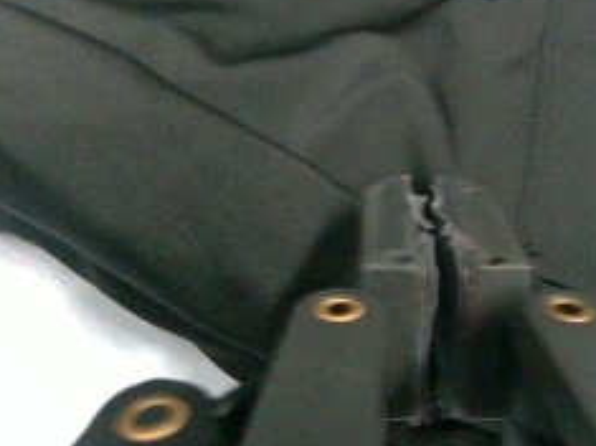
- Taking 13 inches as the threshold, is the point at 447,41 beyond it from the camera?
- No
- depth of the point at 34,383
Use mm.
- Roughly 119 millimetres from the viewpoint.
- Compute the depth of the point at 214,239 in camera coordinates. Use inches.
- About 4.3 inches from the camera.
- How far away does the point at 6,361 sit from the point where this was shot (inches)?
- 4.7 inches or so.
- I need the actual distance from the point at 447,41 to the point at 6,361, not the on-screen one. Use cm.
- Close to 14.8 centimetres.
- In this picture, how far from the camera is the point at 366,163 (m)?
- Roughly 0.142 metres from the viewpoint.
